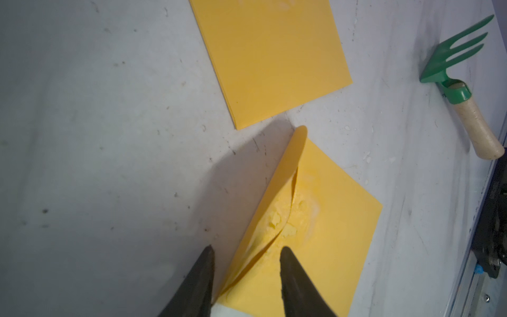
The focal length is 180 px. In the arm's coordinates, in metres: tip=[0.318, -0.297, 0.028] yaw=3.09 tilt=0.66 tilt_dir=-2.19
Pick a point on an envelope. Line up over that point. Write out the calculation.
Envelope: pixel (329, 219)
Where the gripper would land: (248, 256)
Gap right in the picture ≈ 0.058 m
Gap up in the picture ≈ 0.013 m
Picture right, in the arm's axes = (cos(yaw), sin(yaw)) = (cos(3.09), sin(3.09)) = (-0.999, 0.052)
Picture up, in the arm's axes = (-sin(yaw), cos(yaw)) = (-0.052, -0.999)
Move = gap right × picture right + gap up × picture up = 0.058 × (-0.999, 0.052) + 0.013 × (-0.052, -0.999) = (-0.059, -0.010) m
Target = tip + move = (0.318, -0.297) + (-0.059, -0.010) = (0.259, -0.307) m
Distance to move = √((-0.059)² + (-0.010)²) = 0.060 m
Already lined up (within 0.02 m)? 0.060 ≥ 0.02, so no
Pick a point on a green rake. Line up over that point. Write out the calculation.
Green rake: pixel (458, 95)
Where the gripper would land: (248, 256)
Gap right in the picture ≈ 0.261 m
Gap up in the picture ≈ 0.123 m
Picture right, in the arm's axes = (cos(yaw), sin(yaw)) = (cos(3.09), sin(3.09)) = (-0.999, 0.052)
Picture up, in the arm's axes = (-sin(yaw), cos(yaw)) = (-0.052, -0.999)
Move = gap right × picture right + gap up × picture up = 0.261 × (-0.999, 0.052) + 0.123 × (-0.052, -0.999) = (-0.267, -0.109) m
Target = tip + move = (0.318, -0.297) + (-0.267, -0.109) = (0.051, -0.406) m
Distance to move = √((-0.267)² + (-0.109)²) = 0.288 m
Already lined up (within 0.02 m)? 0.288 ≥ 0.02, so no
